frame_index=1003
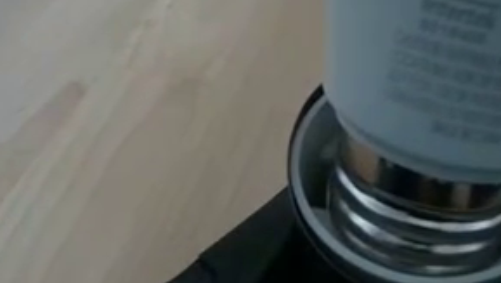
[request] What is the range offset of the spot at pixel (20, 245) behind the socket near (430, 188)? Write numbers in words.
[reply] Four inches.
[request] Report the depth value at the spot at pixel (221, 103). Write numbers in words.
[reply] Seven inches.
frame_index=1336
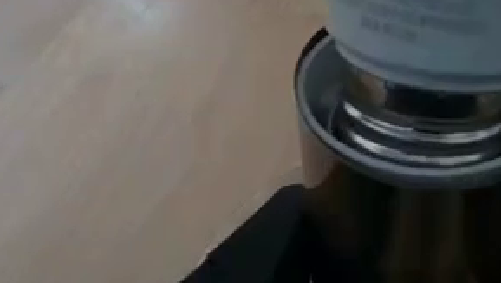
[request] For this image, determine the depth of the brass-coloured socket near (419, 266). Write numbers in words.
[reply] Three inches.
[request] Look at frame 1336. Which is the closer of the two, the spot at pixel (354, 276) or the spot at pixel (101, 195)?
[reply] The spot at pixel (354, 276).
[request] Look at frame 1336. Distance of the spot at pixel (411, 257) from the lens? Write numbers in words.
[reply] Three inches.
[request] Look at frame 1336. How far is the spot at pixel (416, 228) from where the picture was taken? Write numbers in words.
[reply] Three inches.
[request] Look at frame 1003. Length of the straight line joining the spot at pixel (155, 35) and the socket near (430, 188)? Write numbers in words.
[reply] Six inches.
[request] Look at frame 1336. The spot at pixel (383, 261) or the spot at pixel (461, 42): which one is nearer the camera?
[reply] The spot at pixel (461, 42).
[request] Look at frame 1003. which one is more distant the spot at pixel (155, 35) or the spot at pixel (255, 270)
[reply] The spot at pixel (155, 35).
